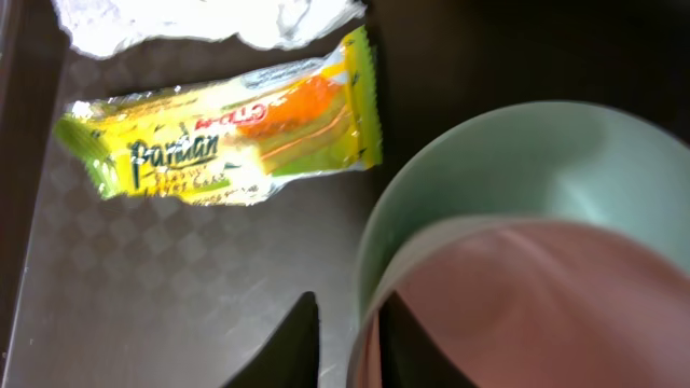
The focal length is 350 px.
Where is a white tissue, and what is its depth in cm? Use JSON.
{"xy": [106, 25], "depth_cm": 14.2}
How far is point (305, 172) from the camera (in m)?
0.155
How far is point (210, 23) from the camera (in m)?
0.153
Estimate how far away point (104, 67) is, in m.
0.166
